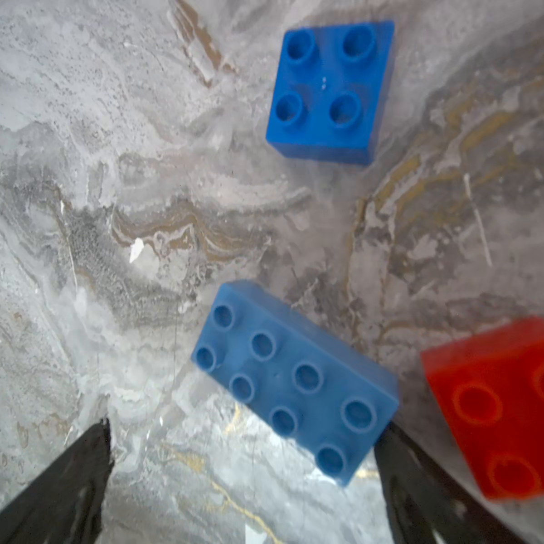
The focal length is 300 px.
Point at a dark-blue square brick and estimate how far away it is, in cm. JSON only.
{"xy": [330, 89], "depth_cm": 8.8}
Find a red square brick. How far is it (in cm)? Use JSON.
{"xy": [533, 409], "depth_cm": 7.1}
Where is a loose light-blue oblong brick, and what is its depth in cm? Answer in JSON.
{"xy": [292, 381], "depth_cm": 9.6}
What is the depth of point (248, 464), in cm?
12.8
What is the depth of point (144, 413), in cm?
15.3
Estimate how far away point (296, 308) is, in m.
0.116
